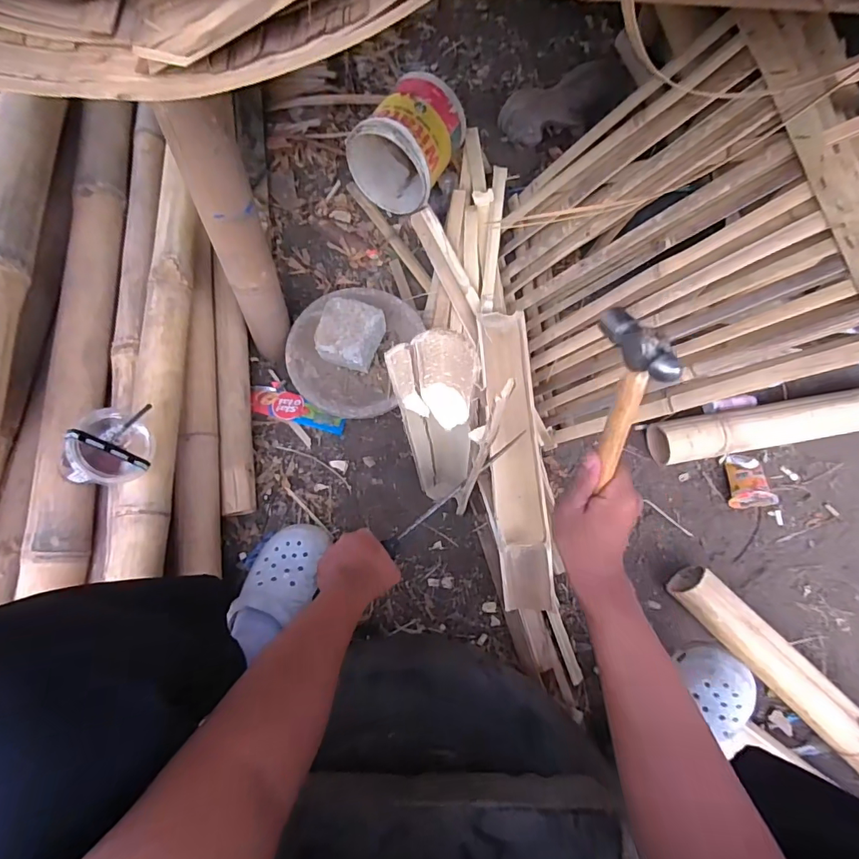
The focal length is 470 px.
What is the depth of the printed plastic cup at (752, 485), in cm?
82.9
